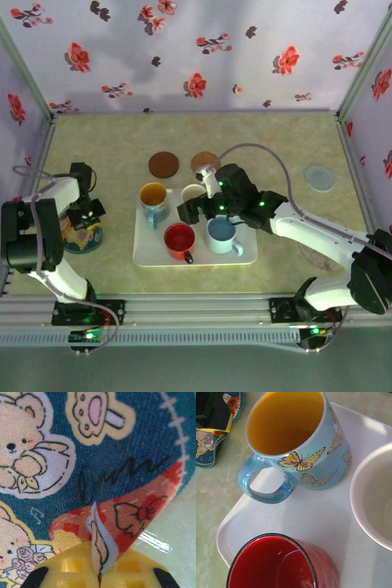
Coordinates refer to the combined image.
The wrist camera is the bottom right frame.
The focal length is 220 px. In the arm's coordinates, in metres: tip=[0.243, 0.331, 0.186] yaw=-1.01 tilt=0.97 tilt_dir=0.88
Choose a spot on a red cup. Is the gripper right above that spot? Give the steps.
Red cup: at (278, 571)
Going straight down, the gripper lands at: (367, 563)
Gap right in the picture ≈ -0.102 m
Gap up in the picture ≈ -0.006 m
Picture right, in the arm's axes = (cos(yaw), sin(yaw)) = (cos(-1.01), sin(-1.01)) = (0.532, -0.847)
Picture up, in the arm's axes = (-sin(yaw), cos(yaw)) = (0.847, 0.532)
Move = gap right × picture right + gap up × picture up = -0.102 × (0.532, -0.847) + (-0.006) × (0.847, 0.532) = (-0.059, 0.083) m
New position = tip + move = (0.243, 0.331) + (-0.059, 0.083) = (0.184, 0.414) m
Length of the move = √((-0.059)² + 0.083²) = 0.102 m
Lined up (within 0.02 m)? 0.102 ≥ 0.02, so no
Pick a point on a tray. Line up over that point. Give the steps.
Tray: at (299, 516)
Going straight down, the gripper lands at: (367, 563)
Gap right in the picture ≈ -0.076 m
Gap up in the picture ≈ 0.060 m
Picture right, in the arm's axes = (cos(yaw), sin(yaw)) = (cos(-1.01), sin(-1.01)) = (0.532, -0.847)
Picture up, in the arm's axes = (-sin(yaw), cos(yaw)) = (0.847, 0.532)
Move = gap right × picture right + gap up × picture up = -0.076 × (0.532, -0.847) + 0.060 × (0.847, 0.532) = (0.010, 0.096) m
New position = tip + move = (0.243, 0.331) + (0.010, 0.096) = (0.253, 0.427) m
Length of the move = √(0.010² + 0.096²) = 0.097 m
Lined up already (within 0.02 m)? 0.097 ≥ 0.02, so no
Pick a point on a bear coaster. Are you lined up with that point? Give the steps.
Bear coaster: at (209, 442)
Going straight down, the gripper lands at: (367, 563)
Gap right in the picture ≈ -0.259 m
Gap up in the picture ≈ 0.224 m
Picture right, in the arm's axes = (cos(yaw), sin(yaw)) = (cos(-1.01), sin(-1.01)) = (0.532, -0.847)
Picture up, in the arm's axes = (-sin(yaw), cos(yaw)) = (0.847, 0.532)
Move = gap right × picture right + gap up × picture up = -0.259 × (0.532, -0.847) + 0.224 × (0.847, 0.532) = (0.052, 0.339) m
New position = tip + move = (0.243, 0.331) + (0.052, 0.339) = (0.295, 0.670) m
Length of the move = √(0.052² + 0.339²) = 0.343 m
Lined up (within 0.02 m)? 0.343 ≥ 0.02, so no
